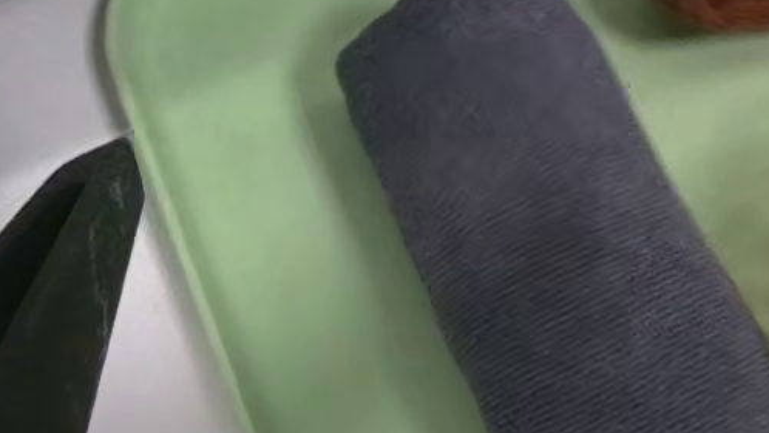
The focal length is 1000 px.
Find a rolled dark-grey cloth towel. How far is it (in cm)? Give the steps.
Location: (570, 260)
Edge pixels: (429, 301), (673, 187)
Size in pixels = sqrt((673 - 429)^2 + (301 - 187)^2) = 269 px
True size: about 5.3 cm
Distance = focal length * true size / size in pixels = 1000 * 5.3 / 269 = 19.7 cm
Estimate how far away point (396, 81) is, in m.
0.204
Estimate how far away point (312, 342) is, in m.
0.230
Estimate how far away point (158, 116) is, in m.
0.241
